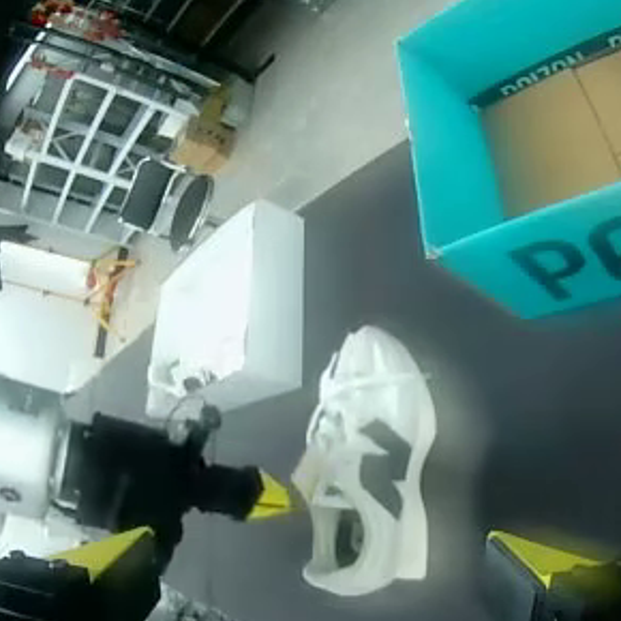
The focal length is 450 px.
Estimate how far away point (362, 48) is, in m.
2.084
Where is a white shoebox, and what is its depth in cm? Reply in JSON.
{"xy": [228, 326], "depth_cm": 80.5}
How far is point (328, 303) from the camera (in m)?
0.635
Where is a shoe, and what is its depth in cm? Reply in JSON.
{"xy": [371, 433], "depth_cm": 43.1}
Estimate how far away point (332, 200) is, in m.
0.671
